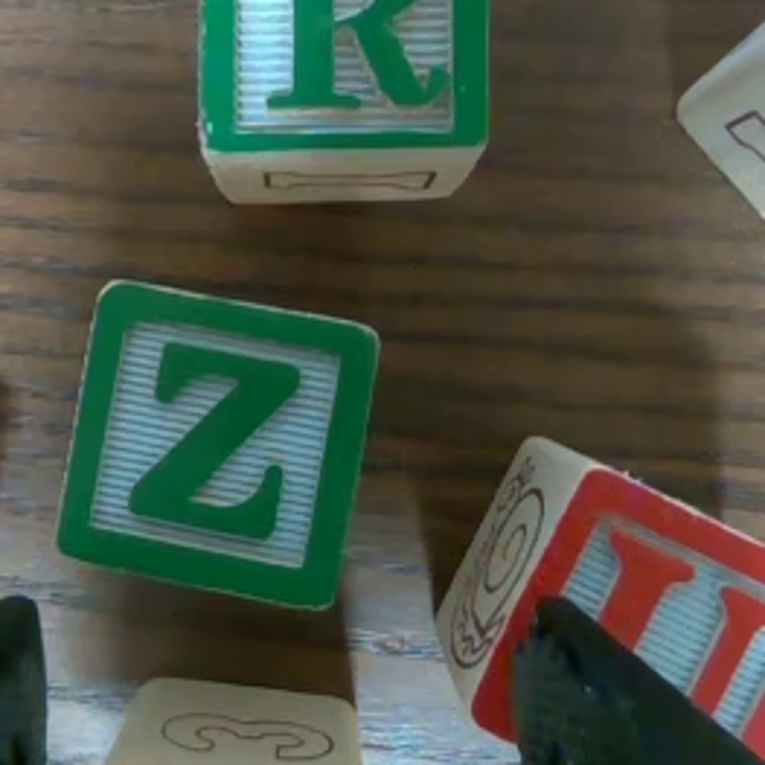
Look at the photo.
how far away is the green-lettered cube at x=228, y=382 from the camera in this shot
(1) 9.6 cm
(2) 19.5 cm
1
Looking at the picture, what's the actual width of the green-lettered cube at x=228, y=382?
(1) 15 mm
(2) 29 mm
2
